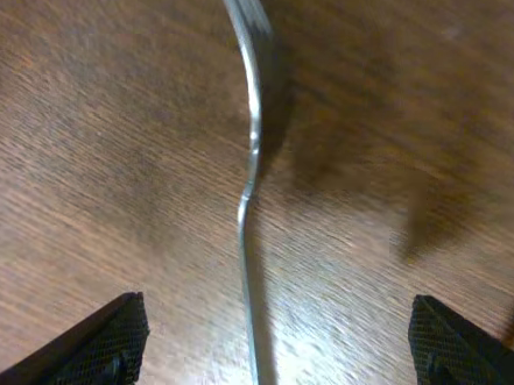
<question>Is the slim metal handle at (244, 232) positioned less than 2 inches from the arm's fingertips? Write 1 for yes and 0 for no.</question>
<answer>1</answer>
